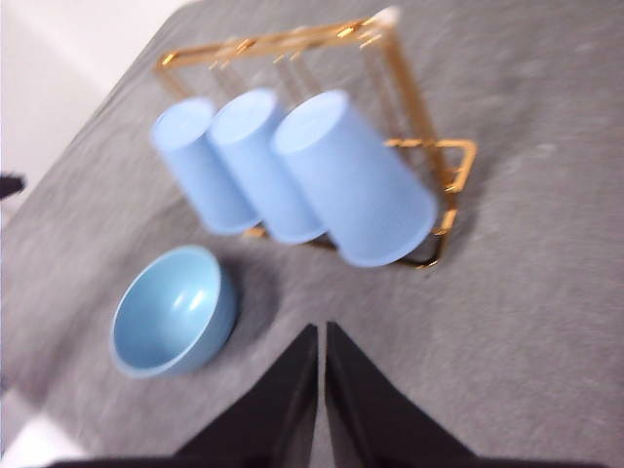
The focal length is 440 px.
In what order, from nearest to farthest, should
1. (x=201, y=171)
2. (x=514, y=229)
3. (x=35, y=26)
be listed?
1. (x=514, y=229)
2. (x=201, y=171)
3. (x=35, y=26)

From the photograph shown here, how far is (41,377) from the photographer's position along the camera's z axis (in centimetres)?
51.0

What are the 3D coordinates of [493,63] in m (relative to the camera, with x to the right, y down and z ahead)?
(0.169, -0.164, 0.429)

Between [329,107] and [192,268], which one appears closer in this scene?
[329,107]

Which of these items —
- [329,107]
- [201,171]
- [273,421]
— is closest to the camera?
[273,421]

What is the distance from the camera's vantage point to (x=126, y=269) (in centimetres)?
54.5

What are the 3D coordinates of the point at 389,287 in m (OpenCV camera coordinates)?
(0.056, 0.044, 0.356)

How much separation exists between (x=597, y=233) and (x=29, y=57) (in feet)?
4.73

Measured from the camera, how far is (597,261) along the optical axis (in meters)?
0.29

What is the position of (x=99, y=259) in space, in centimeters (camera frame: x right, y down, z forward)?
(-29.1, 3.6, 58.6)

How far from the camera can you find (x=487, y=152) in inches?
14.91

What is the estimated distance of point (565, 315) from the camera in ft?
0.93

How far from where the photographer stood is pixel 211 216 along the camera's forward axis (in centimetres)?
40.9

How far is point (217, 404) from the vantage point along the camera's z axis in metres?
0.38

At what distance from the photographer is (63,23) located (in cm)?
120.1

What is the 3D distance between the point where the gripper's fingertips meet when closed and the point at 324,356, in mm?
239

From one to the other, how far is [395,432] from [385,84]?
469 millimetres

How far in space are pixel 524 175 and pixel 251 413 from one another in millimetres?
333

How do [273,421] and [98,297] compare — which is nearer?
[273,421]

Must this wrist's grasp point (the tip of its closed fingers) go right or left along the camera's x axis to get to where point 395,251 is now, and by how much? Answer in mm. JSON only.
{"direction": "right", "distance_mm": 52}

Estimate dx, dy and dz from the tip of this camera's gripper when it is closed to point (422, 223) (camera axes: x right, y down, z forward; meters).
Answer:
(0.070, -0.036, 0.182)

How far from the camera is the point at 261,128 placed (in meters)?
0.30

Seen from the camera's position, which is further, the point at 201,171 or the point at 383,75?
the point at 383,75

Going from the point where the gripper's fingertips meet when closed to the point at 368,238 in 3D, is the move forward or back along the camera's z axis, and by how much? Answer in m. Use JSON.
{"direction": "forward", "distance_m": 0.178}

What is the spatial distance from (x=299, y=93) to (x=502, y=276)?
1.183 ft

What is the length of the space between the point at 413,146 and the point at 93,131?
0.67 m

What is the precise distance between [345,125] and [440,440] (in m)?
0.22
